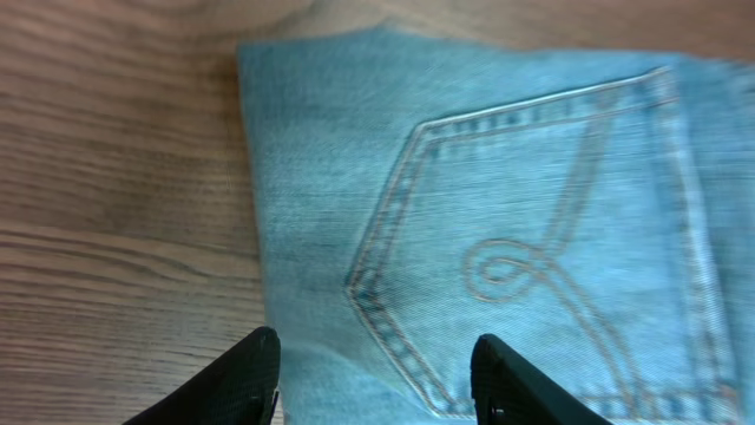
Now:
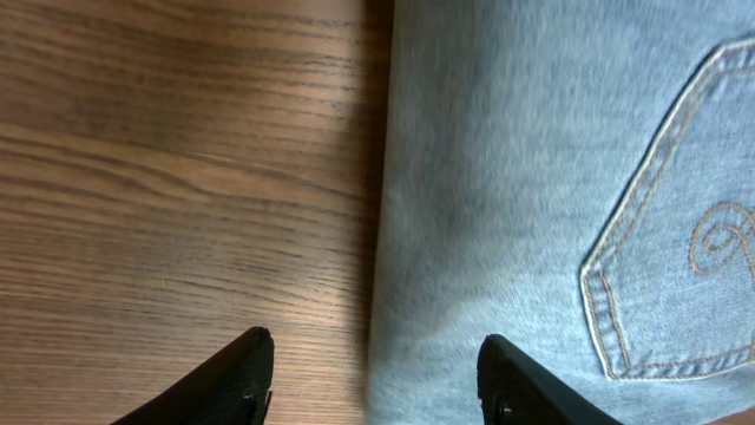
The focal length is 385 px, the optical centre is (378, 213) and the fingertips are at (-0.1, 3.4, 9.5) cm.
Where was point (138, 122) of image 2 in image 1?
[153, 221]
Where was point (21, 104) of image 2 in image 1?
[62, 211]
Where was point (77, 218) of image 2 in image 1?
[95, 301]
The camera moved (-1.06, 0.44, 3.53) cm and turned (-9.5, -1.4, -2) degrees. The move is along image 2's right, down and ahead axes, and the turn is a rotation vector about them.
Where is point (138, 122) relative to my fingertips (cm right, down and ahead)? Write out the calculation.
In image 1: (153, 221)
Lens distortion: small
Corrected for the turn = (153, 221) rotated by (9.5, 1.4, 2) degrees = (164, 149)
Disparity in y = 149 − 122 = 27 px
Pixels from centre = 149 − 213 = -64 px
Depth = (focal length × move down − pixels from centre × move ahead) / disparity = (385 × 0.44 − (-64) × 3.53) / 27 = (169.4 − (-225.92)) / 27 = 395.32 / 27 = 14.6 cm
Right of the camera = (x − centre x) × depth / focal length = (138 − 378) × 14.6 / 385 = -9.1 cm
Down from the camera = (y − centre y) × depth / focal length = (122 − 213) × 14.6 / 385 = -3.5 cm
Offset = (right, down, depth) − fingertips = (-9.1, -3.5, 14.6) − (-0.1, 3.4, 9.5) = (-9.0, -6.9, 5.1) cm
Between the fingers? no
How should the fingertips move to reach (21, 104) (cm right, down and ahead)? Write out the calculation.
In image 1: (62, 211)
Lens distortion: small
Corrected for the turn = (62, 211) rotated by (9.5, 1.4, 2) degrees = (74, 136)
Disparity in x = 74 − 21 = 53 px
Pixels from centre = 74 − 378 = -304 px
Depth = (focal length × move right − pixels from centre × move ahead) / disparity = (385 × (-1.06) − (-304) × 3.53) / 53 = (-408.1 − (-1073.12)) / 53 = 665.02 / 53 = 12.5 cm
Right of the camera ≈ -11.8 cm
Down from the camera ≈ -3.6 cm
Offset = (right, down, depth) − fingertips = (-11.8, -3.6, 12.5) − (-0.1, 3.4, 9.5) = (-11.7, -7.0, 3.0) cm
Between the fingers? no
